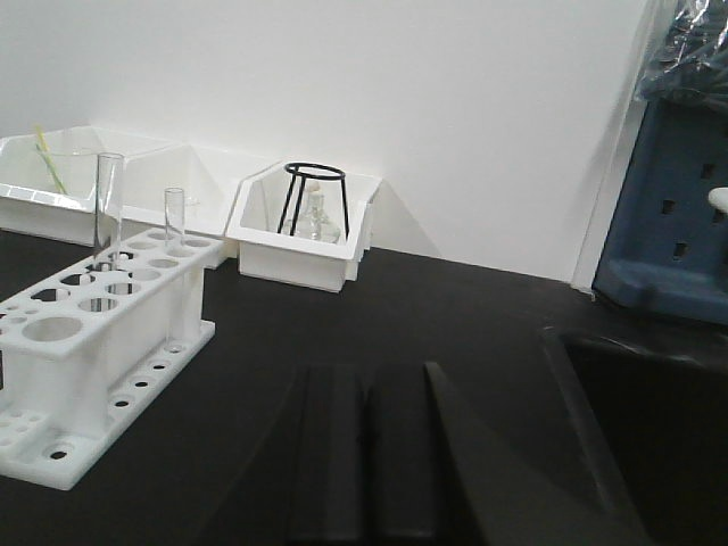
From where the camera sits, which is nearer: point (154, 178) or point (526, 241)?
point (154, 178)

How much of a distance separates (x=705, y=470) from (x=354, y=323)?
1.482ft

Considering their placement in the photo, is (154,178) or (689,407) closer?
(689,407)

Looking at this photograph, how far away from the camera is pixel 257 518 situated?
0.071m

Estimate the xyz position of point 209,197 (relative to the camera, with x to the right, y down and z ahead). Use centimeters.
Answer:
(-23.9, -9.1, 87.8)

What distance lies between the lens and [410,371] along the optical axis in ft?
0.361

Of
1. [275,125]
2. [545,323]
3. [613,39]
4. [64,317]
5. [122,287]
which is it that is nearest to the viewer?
[64,317]

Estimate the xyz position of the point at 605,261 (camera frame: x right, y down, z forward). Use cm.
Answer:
(34.7, 0.8, 81.1)

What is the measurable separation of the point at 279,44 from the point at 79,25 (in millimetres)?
304

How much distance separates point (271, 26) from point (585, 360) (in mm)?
607

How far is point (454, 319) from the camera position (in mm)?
663

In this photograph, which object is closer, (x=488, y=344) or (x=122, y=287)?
(x=122, y=287)

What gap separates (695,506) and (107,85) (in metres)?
0.975

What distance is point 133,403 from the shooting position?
405mm

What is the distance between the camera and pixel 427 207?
85.6 centimetres

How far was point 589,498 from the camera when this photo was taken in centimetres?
39.1

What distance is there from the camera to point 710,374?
641 mm

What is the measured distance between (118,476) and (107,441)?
0.090 feet

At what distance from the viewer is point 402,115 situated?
81.8 centimetres

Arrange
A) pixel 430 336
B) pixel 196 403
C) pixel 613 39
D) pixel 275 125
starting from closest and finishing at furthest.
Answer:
pixel 196 403, pixel 430 336, pixel 613 39, pixel 275 125

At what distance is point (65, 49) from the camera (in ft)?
2.800

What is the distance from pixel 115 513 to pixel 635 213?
723 mm

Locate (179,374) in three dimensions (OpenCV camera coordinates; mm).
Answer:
(-152, 99, 468)
